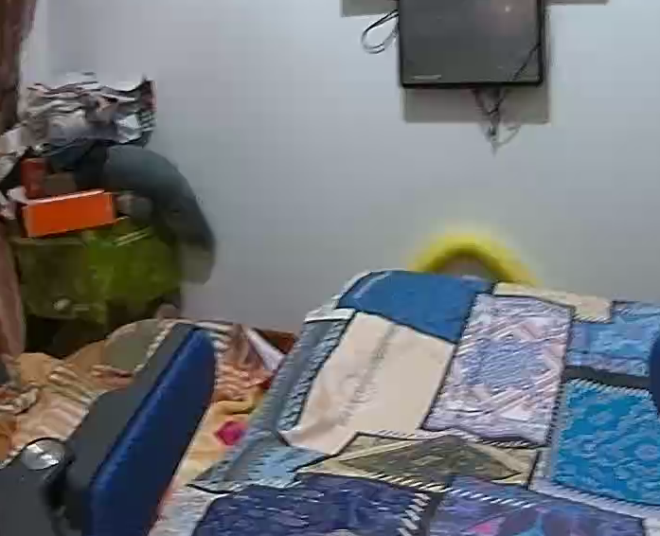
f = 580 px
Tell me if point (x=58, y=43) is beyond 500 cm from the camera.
no
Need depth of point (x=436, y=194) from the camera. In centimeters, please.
The depth is 165 cm.
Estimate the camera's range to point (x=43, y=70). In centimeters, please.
Close to 211 cm.
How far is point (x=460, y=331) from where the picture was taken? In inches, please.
About 36 in from the camera.
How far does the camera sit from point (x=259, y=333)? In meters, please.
Approximately 1.28 m.
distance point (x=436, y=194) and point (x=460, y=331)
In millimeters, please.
The distance is about 798 mm.
